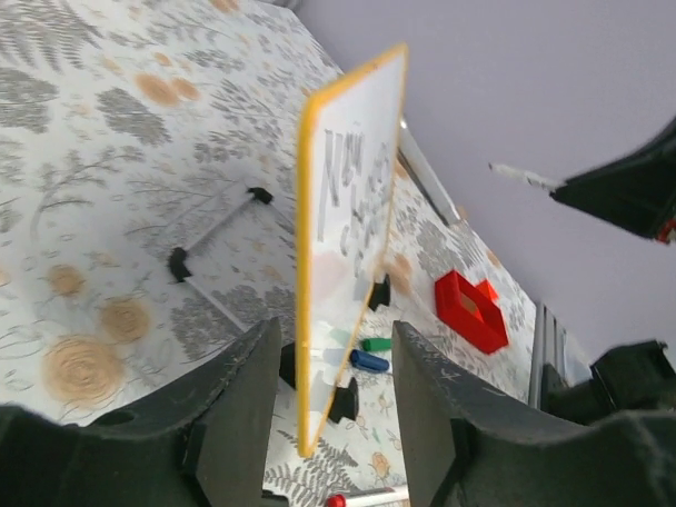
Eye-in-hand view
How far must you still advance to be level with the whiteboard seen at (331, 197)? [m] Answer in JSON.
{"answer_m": 0.099}
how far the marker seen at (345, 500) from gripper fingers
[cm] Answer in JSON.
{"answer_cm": 20.3}
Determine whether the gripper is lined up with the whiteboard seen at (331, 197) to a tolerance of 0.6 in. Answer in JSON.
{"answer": false}
